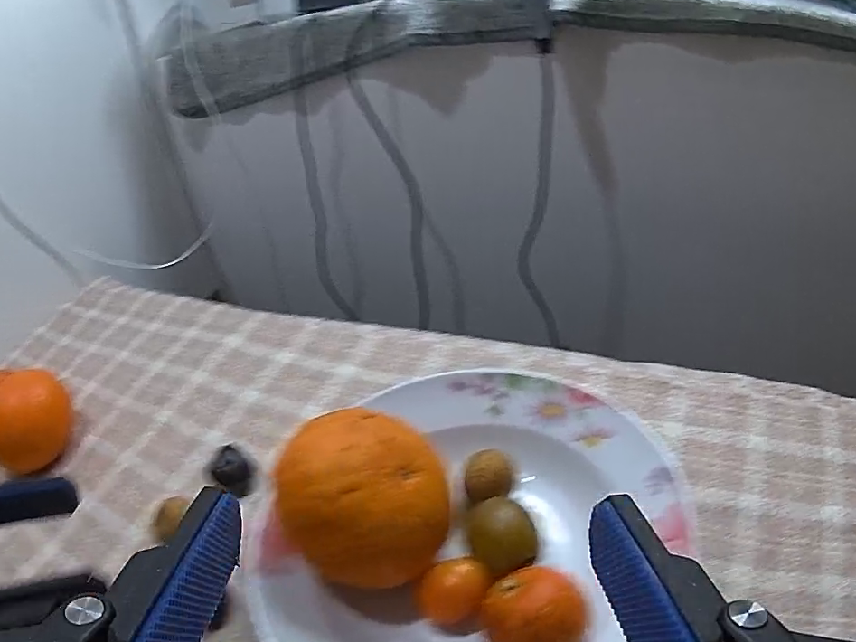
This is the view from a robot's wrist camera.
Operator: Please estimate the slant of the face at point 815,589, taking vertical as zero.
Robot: 90°
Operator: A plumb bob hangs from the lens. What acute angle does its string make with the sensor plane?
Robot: 36°
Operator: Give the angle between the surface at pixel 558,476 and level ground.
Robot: 32°
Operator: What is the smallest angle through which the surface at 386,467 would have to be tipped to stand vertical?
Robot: 49°
